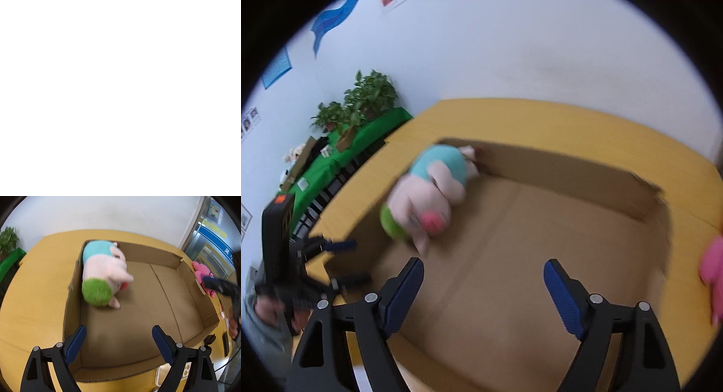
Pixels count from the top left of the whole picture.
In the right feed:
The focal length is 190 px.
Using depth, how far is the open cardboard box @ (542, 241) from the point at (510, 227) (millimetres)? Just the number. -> 56
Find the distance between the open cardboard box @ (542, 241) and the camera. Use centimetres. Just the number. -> 26.3
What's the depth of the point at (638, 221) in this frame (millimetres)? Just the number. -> 235
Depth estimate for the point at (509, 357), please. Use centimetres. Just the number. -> 17.2
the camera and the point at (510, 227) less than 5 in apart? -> No
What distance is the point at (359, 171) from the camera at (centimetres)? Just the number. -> 54.0
